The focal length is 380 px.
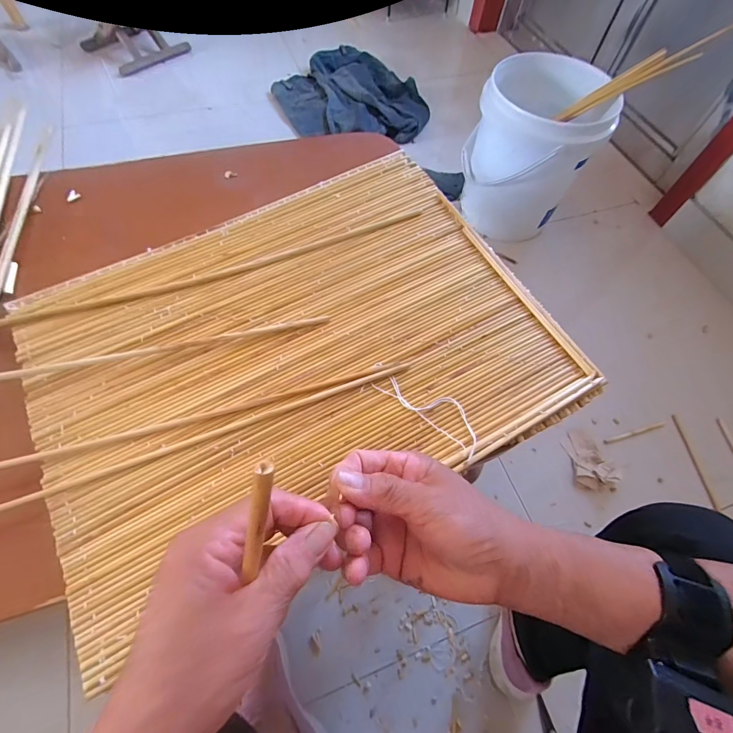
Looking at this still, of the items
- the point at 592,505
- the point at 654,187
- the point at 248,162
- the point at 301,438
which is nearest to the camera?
the point at 301,438

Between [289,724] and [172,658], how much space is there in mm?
492

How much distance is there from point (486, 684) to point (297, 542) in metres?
0.63

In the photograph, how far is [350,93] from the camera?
132.0 centimetres

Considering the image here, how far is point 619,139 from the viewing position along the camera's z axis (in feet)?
4.47

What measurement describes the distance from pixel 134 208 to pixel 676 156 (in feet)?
4.90

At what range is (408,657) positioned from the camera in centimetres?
62.6

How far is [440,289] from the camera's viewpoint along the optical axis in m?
0.47

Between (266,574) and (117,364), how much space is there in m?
0.33

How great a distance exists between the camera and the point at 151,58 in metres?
1.41

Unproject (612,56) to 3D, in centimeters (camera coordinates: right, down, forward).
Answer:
(79.5, -100.1, 124.3)

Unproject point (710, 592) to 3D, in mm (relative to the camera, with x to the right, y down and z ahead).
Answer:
(191, 126, 214)

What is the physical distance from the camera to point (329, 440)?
38.2cm

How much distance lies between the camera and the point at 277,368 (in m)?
0.42

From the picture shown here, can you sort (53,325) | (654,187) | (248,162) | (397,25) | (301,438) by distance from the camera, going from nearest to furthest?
1. (301,438)
2. (53,325)
3. (248,162)
4. (654,187)
5. (397,25)

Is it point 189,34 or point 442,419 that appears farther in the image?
point 189,34

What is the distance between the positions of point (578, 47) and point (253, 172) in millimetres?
1456

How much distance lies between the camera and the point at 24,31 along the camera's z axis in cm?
153.4

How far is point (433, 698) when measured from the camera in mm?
602

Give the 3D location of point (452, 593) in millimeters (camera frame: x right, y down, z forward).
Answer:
(51, 135, 229)

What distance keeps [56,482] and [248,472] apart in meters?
0.17

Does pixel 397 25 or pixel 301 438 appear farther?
pixel 397 25

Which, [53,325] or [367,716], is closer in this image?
[53,325]
